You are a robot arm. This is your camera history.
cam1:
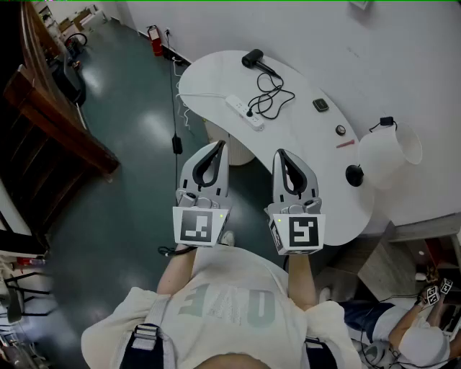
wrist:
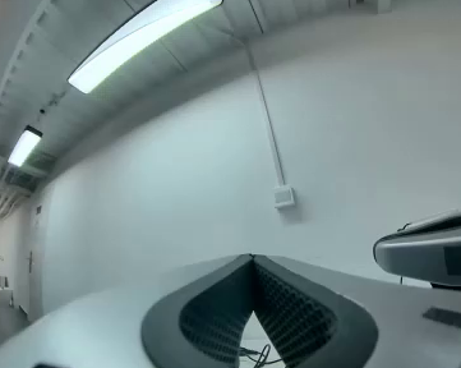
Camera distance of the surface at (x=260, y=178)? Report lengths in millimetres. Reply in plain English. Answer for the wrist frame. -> It's about 887 mm away.
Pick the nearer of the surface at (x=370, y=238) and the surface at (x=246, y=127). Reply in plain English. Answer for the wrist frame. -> The surface at (x=370, y=238) is closest.
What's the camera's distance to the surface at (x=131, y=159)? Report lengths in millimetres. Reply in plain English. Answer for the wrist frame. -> 1388 mm, roughly.
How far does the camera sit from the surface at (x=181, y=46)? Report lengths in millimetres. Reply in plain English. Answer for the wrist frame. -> Its depth is about 1221 mm.
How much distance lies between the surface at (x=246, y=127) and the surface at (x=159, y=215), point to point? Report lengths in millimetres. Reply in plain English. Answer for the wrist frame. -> About 710 mm.
